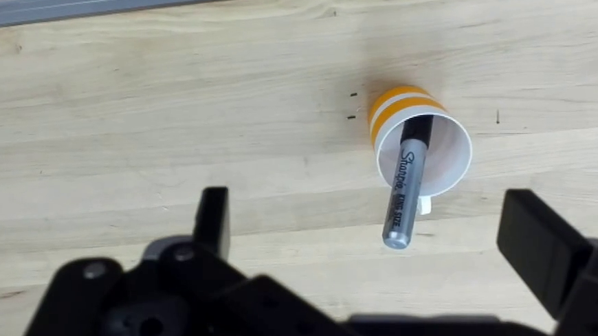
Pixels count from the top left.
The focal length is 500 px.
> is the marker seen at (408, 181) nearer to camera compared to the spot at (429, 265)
Yep.
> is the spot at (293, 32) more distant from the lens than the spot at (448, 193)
Nope.
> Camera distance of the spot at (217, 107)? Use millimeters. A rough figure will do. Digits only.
464
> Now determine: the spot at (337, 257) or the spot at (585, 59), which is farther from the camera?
spot at (337, 257)
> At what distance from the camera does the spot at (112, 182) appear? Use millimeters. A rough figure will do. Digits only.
497
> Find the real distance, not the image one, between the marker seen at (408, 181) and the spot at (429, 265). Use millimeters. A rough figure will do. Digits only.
183
